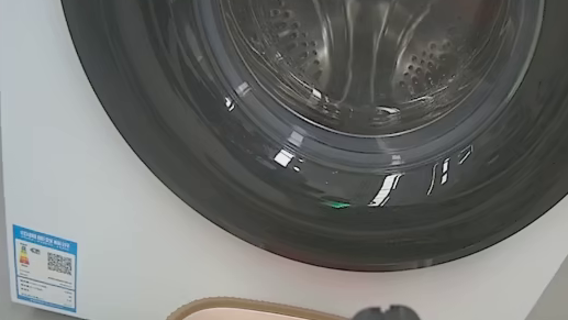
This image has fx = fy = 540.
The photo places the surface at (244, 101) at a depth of 22.5 inches.
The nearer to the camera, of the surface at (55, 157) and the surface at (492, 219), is the surface at (492, 219).
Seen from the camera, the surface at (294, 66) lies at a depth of 22.7 inches.
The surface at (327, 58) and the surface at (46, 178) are 12.5 inches apart.
